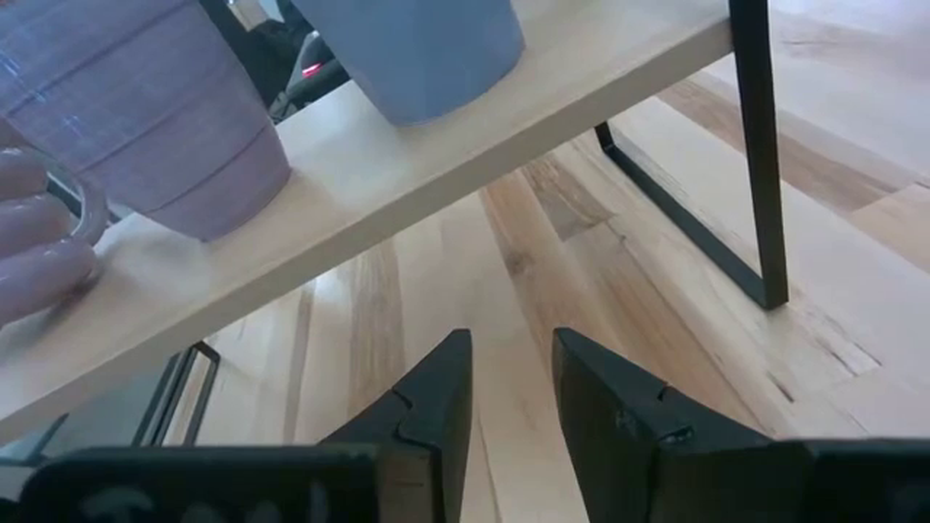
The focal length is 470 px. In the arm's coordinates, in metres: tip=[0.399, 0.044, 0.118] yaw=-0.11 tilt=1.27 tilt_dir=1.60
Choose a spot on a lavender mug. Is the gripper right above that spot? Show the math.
Lavender mug: pixel (47, 252)
Going straight down, the gripper lands: below the image
Offset right in the image ≈ -0.229 m
Offset up in the image ≈ 0.114 m
Image right, in the arm's axes = (cos(yaw), sin(yaw)) = (cos(-0.11), sin(-0.11)) = (0.994, -0.110)
Image up, in the arm's axes = (-sin(yaw), cos(yaw)) = (0.110, 0.994)
Move = offset right · image right + offset up · image up = -0.229 · (0.994, -0.110) + 0.114 · (0.110, 0.994) = (-0.215, 0.139) m
Target = tip + move = (0.399, 0.044) + (-0.215, 0.139) = (0.184, 0.183) m
Length of the move = √((-0.215)² + 0.139²) = 0.256 m
Lined up (within 0.02 m)? 0.256 ≥ 0.02, so no
